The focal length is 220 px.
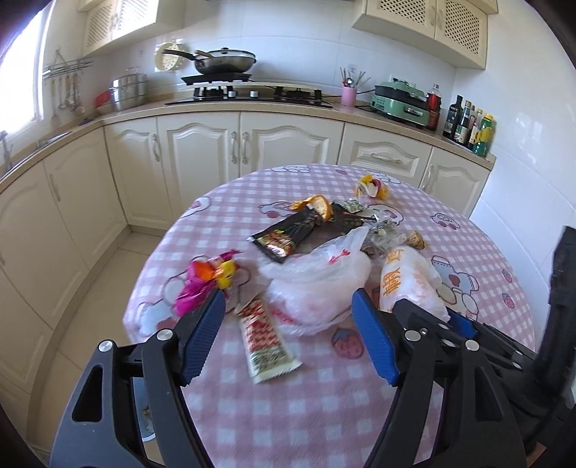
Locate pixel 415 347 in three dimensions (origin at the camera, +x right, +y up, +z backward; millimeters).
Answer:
(46, -41, -63)

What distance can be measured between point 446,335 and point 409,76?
1.532m

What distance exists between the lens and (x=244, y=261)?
0.232 metres

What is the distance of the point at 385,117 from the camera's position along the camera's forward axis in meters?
0.845

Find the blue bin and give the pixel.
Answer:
(143, 417)

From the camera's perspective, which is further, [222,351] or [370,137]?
[370,137]

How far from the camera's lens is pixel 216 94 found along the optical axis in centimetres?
92.6

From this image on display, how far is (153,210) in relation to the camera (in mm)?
1108

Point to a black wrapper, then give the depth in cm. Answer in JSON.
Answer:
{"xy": [295, 230], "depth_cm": 26.3}

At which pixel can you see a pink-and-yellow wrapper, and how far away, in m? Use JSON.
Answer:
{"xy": [205, 281], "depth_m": 0.169}

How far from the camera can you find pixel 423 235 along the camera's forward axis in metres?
0.300

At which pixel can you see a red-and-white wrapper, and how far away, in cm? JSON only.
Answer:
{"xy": [264, 341], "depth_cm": 16.1}

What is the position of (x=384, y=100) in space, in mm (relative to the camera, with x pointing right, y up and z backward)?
(457, 633, -848)

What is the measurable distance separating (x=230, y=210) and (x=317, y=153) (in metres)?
0.649

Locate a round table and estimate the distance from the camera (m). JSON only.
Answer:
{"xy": [324, 413], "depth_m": 0.118}

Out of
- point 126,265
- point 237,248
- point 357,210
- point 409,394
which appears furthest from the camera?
point 126,265

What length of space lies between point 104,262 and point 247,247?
1.284 metres

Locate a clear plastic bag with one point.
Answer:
[317,284]

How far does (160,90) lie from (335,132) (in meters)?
1.291

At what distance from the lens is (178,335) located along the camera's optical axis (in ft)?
0.242

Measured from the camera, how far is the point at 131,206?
1.102 metres

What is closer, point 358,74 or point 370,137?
point 370,137

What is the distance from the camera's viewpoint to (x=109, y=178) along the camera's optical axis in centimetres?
94.2
